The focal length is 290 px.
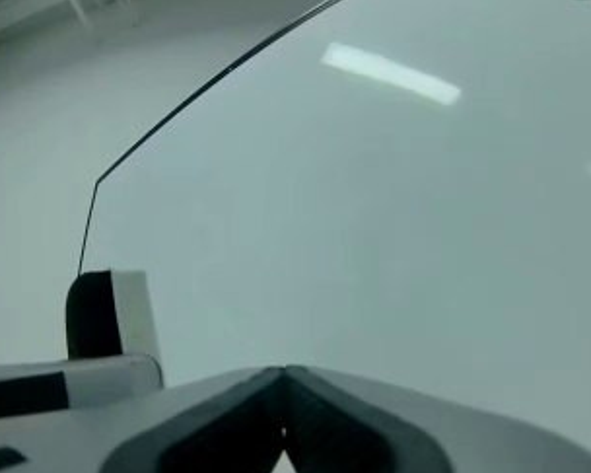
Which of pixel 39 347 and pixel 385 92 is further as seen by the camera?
pixel 39 347

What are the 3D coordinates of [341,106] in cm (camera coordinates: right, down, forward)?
(5.0, -14.1, 29.9)

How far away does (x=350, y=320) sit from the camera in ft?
0.78

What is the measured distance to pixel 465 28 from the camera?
0.745ft

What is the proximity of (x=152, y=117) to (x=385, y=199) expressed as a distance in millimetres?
1391

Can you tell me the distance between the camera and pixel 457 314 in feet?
0.63

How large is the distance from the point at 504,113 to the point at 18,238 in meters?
1.76

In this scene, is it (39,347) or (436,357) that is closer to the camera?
(436,357)

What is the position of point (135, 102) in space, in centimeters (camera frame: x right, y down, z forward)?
(-82.4, -68.3, 130.0)

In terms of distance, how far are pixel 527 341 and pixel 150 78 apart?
5.776 ft

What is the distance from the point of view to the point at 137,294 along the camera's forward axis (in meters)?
0.13

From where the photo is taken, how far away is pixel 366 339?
0.743 ft

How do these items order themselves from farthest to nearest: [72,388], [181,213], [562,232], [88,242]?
[88,242]
[181,213]
[562,232]
[72,388]

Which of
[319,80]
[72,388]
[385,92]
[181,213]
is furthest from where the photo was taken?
[181,213]

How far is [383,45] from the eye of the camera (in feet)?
0.93

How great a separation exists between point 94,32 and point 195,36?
2.323ft

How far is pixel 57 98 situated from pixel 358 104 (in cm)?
190.8

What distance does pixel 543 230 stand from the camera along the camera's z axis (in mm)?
167

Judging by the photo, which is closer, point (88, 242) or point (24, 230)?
point (88, 242)

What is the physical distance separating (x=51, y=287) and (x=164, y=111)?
0.96 m

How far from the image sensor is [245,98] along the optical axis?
413 mm

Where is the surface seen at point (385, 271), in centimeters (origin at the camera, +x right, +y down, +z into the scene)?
(7.3, 2.9, 23.1)

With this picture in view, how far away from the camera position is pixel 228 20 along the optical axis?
1497 millimetres
